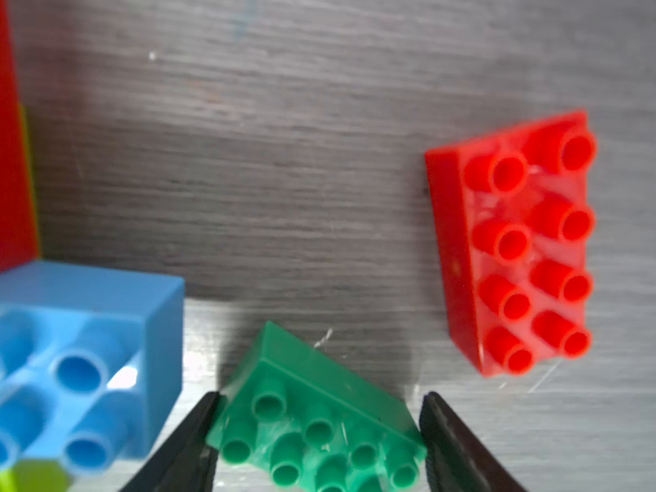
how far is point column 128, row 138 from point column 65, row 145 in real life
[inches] 0.7 inches
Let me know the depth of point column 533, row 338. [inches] 3.2 inches
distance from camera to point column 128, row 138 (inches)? 3.0 inches
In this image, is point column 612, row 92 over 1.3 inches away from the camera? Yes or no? yes
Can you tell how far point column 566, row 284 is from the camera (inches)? 3.1 inches
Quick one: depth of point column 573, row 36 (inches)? 3.1 inches
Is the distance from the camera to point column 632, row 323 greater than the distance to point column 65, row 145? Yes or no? yes
